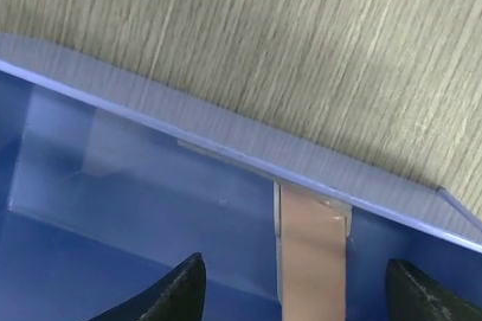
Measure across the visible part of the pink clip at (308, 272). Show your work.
True size ≈ 2.3 cm
Opposite edges: (278, 272), (346, 272)
Size in the image = 346 - 278 = 68 px
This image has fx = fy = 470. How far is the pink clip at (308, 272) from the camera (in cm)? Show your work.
Distance = focal length · true size / size in the image = 470 · 2.3 / 68 = 15.9 cm
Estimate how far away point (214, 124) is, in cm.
13.7
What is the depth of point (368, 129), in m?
0.182
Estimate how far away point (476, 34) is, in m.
0.171
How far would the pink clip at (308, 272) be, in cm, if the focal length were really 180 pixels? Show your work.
Distance = focal length · true size / size in the image = 180 · 2.3 / 68 = 6.1 cm
